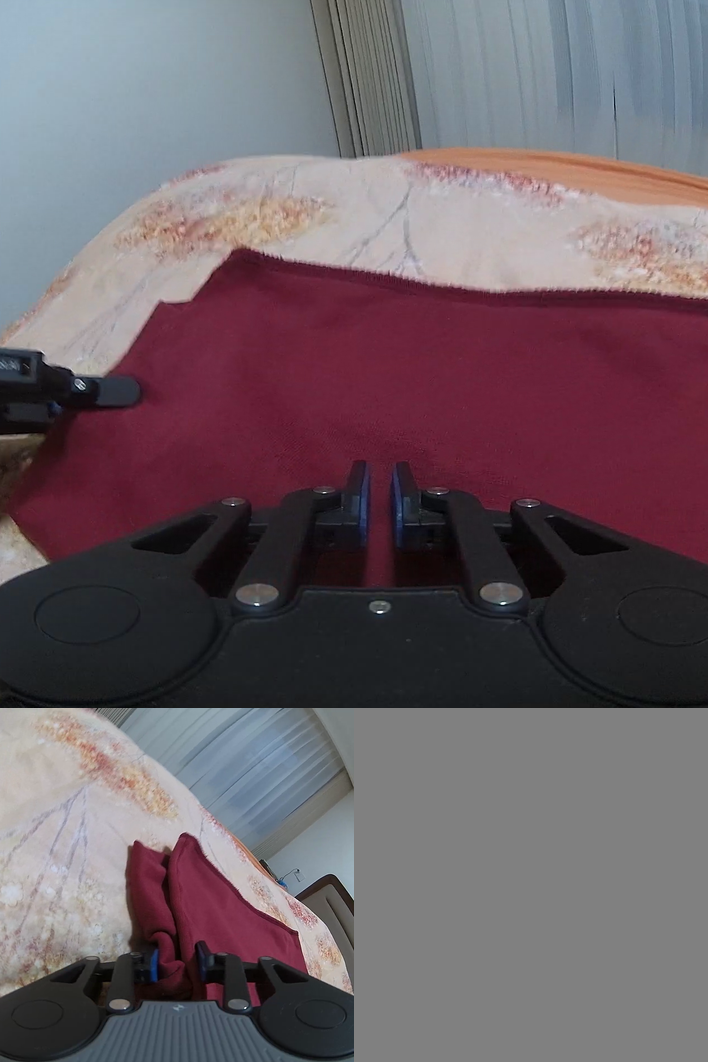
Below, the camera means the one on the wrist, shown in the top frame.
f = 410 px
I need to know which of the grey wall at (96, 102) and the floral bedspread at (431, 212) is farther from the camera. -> I think the grey wall.
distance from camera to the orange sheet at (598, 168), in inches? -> Around 32.3 inches.
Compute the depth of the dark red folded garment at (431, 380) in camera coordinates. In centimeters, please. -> 21.3 centimeters or so.
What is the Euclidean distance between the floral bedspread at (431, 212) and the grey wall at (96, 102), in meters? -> About 1.504 meters apart.
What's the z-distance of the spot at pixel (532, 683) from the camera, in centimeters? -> About 3.5 centimeters from the camera.
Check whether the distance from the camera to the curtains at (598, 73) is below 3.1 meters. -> Yes
